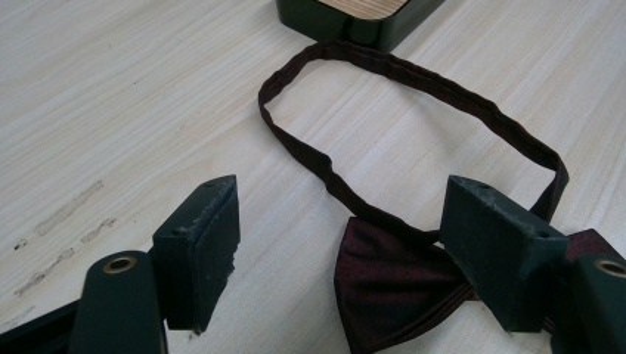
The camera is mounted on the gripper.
**how far away is the spot at [42, 86] from the camera in this shot
[A] 32 centimeters [B] 22 centimeters**
B

**Say the depth of the spot at [510, 217].
[A] 3 centimeters [B] 7 centimeters**
B

**Give me the range from the camera to the dark bow seen at [399, 275].
[A] 13 centimeters [B] 7 centimeters [C] 24 centimeters**
A

**I want to know how far the spot at [536, 177] is from the camera.
[A] 25 centimeters [B] 16 centimeters**
B

**depth of the spot at [545, 96]
[A] 10 centimeters [B] 3 centimeters [C] 5 centimeters [D] 19 centimeters**
D

**How far back from the lens is the spot at [619, 174]?
[A] 16 centimeters [B] 8 centimeters**
A

**What's the camera depth reading for the spot at [287, 167]?
[A] 91 centimeters [B] 17 centimeters [C] 30 centimeters [D] 52 centimeters**
B

**Say the depth of the spot at [474, 25].
[A] 39 centimeters [B] 13 centimeters [C] 22 centimeters**
C

